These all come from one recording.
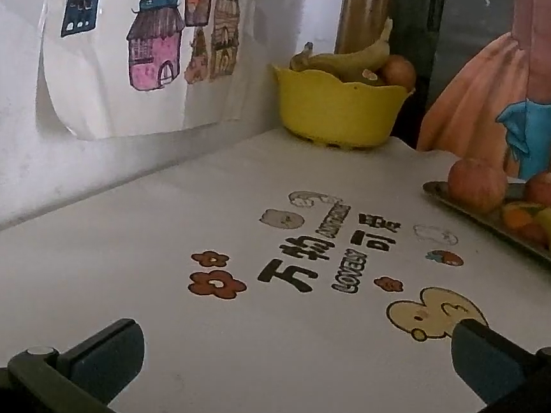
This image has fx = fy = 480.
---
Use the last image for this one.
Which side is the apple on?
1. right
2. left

1. right

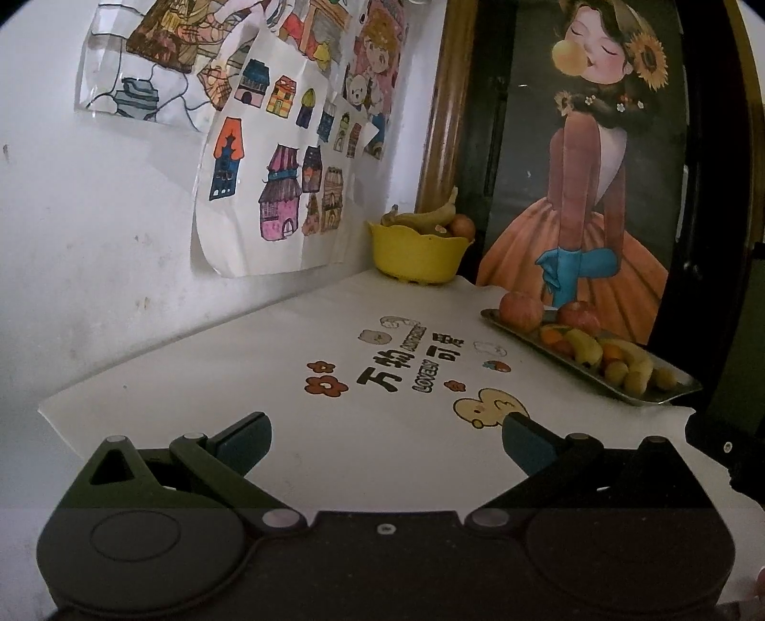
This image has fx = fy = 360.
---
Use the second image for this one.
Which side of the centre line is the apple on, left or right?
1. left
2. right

2. right

